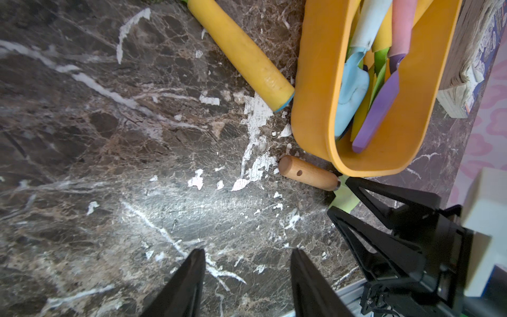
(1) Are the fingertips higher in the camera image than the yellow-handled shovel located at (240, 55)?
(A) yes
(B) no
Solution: (B) no
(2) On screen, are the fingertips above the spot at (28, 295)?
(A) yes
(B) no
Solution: (A) yes
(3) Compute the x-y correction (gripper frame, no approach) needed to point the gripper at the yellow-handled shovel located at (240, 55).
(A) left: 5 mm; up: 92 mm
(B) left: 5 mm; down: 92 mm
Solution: (A) left: 5 mm; up: 92 mm
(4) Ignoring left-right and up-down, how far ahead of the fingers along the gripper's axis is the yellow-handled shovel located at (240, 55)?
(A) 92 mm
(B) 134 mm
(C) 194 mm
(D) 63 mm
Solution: (A) 92 mm
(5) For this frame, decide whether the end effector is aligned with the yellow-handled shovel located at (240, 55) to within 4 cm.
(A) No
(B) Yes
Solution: (A) No
